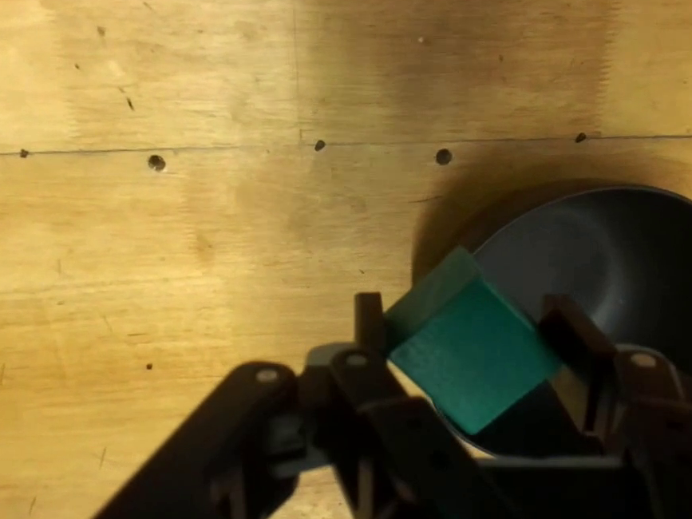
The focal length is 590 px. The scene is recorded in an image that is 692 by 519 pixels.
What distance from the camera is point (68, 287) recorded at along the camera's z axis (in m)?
0.35

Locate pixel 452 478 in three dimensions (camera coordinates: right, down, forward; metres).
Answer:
(0.015, 0.031, 0.082)

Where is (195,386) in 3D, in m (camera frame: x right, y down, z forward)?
(-0.098, 0.083, 0.385)

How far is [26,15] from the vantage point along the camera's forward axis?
0.29 m

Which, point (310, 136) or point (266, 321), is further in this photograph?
point (266, 321)

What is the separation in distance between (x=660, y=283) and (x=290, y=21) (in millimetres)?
250

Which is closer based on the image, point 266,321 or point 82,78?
point 82,78

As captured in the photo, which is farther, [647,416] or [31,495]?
[31,495]

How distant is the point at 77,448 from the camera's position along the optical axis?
0.40 metres

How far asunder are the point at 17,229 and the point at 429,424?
31.2 cm

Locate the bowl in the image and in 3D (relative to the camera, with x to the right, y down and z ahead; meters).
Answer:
[675,274], at (0.182, 0.008, 0.319)

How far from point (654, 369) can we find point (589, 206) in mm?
212

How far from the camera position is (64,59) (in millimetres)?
297

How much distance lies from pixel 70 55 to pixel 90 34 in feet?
0.05

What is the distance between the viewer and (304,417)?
11.6 cm

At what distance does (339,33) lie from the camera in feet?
0.98

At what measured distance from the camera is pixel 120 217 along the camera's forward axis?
333 millimetres

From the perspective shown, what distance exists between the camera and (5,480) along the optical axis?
1.348ft

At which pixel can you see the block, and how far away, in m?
(473, 354), 0.148 m
